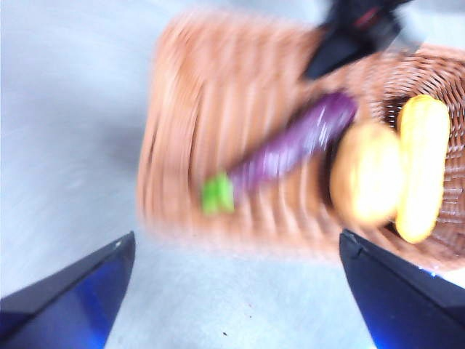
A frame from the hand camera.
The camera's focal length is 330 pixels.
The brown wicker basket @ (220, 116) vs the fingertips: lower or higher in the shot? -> Higher.
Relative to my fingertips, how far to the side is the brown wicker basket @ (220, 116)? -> Left: 0.7 inches.
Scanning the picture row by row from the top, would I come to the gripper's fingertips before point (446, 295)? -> Yes.
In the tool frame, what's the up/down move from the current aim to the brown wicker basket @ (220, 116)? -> Up: 0.3 inches.
